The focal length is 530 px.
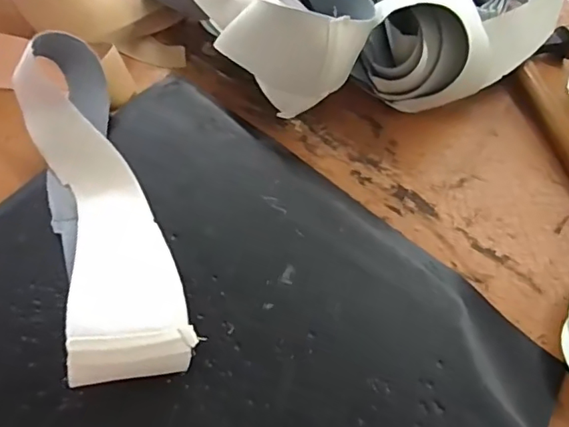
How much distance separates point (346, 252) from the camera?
414 mm

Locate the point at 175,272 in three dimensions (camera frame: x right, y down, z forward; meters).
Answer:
(-0.072, 0.039, 0.371)

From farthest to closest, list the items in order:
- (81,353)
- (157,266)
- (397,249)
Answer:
(397,249) → (157,266) → (81,353)

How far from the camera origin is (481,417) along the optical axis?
0.367 m

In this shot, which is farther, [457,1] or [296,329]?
[457,1]

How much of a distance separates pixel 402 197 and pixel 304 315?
14.1 cm

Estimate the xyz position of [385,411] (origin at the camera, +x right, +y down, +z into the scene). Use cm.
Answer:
(7.0, 13.3, 37.1)

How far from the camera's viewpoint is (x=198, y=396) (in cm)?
37.4

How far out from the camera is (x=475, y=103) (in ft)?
1.680

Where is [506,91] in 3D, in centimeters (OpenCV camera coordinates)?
(22.8, -12.4, 52.0)

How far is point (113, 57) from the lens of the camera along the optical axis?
1.569ft

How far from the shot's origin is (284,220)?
16.88 inches

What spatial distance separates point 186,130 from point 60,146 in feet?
0.325

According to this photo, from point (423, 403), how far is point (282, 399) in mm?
97

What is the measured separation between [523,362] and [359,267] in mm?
141

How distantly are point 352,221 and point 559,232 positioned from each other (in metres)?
0.188

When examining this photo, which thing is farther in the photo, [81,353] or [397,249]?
[397,249]

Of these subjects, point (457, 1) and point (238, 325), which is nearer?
point (238, 325)

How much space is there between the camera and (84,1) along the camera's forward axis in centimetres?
48.5

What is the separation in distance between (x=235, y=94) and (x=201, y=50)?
0.064 metres

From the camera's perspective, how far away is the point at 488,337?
399mm

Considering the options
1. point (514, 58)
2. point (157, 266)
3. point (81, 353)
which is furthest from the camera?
point (514, 58)

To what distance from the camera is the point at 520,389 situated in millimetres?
385
